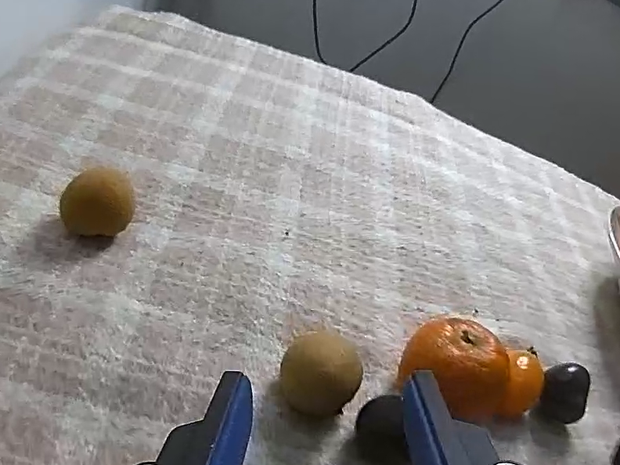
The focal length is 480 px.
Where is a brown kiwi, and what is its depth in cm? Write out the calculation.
Pixel: (322, 373)
Edges: (299, 413), (341, 334)
Apparent size = √((341 - 299)² + (413 - 334)²) = 89 px
True size ≈ 2.7 cm
Distance from the camera = focal length × true size / apparent size = 480 × 2.7 / 89 = 14.6 cm
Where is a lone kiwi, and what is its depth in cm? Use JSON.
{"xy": [97, 203], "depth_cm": 15.0}
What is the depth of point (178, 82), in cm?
24.7
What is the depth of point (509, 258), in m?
0.25
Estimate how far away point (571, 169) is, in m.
0.71
